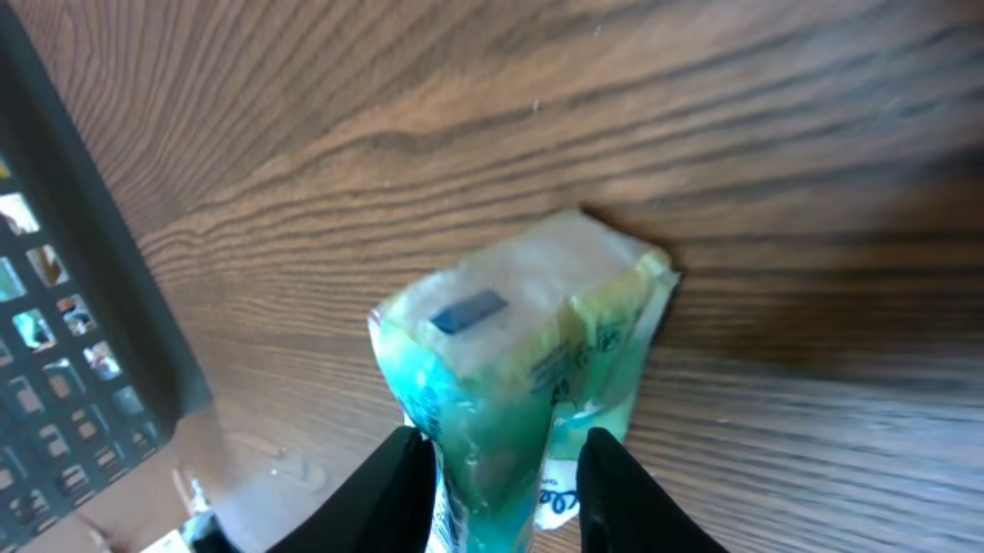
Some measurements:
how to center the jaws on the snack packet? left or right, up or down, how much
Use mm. right by 4mm, up by 29mm
